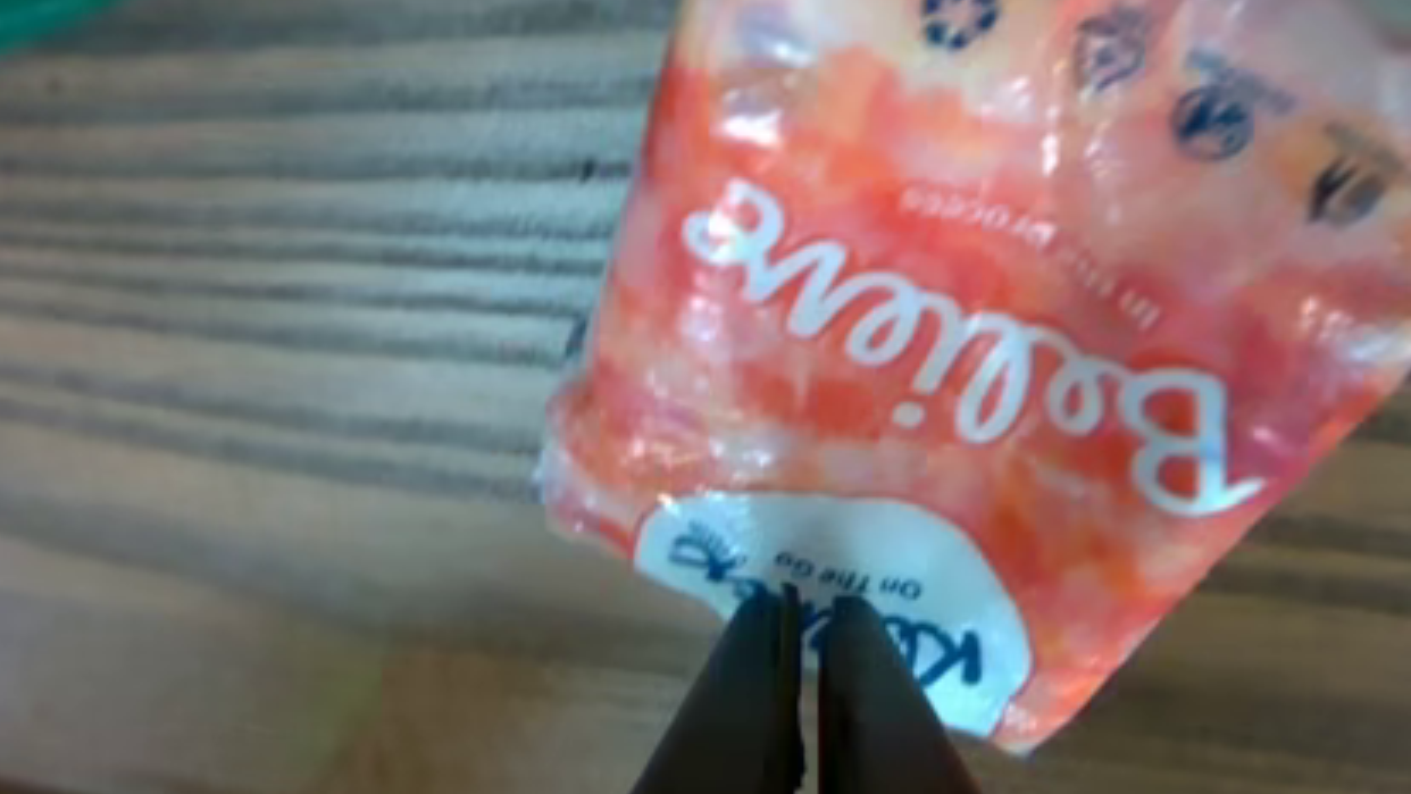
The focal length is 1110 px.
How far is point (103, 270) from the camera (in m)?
0.139
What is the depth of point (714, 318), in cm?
7.9
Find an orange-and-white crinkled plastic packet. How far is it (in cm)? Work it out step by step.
Position in the image: (1116, 155)
Edge pixels: (654, 103), (1363, 414)
Span in pixels = √((1363 - 654)² + (414 - 103)²) = 774 px
True span ≈ 5.0 cm
Depth = focal length · true span / span in pixels = 1110 · 5.0 / 774 = 7.2 cm
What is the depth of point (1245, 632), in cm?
11.9
